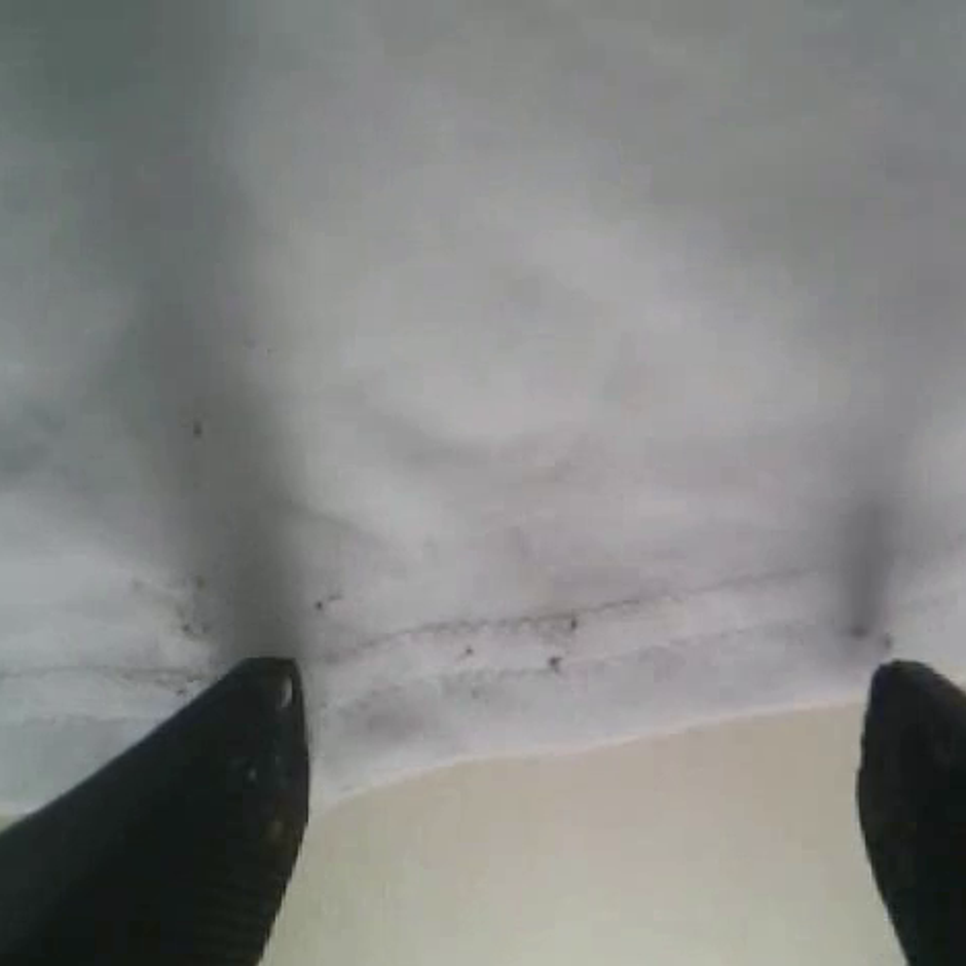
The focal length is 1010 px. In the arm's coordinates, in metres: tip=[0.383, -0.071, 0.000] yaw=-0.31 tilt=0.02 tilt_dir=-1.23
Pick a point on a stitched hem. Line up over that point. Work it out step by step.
Stitched hem: at (549, 658)
Spot straight below the gripper: (577, 634)
Error right in the image ≈ -0.004 m
Error up in the image ≈ -0.004 m
Image right, in the arm's axes = (cos(yaw), sin(yaw)) = (cos(-0.31), sin(-0.31)) = (0.952, -0.305)
Image up, in the arm's axes = (-sin(yaw), cos(yaw)) = (0.305, 0.952)
Move = error right × image right + error up × image up = -0.004 × (0.952, -0.305) + (-0.004) × (0.305, 0.952) = (-0.005, -0.003) m
Target = tip + move = (0.383, -0.071) + (-0.005, -0.003) = (0.378, -0.074) m
Length of the move = √((-0.005)² + (-0.003)²) = 0.006 m
Lined up before the move (within 0.02 m)? 0.006 < 0.02, so yes
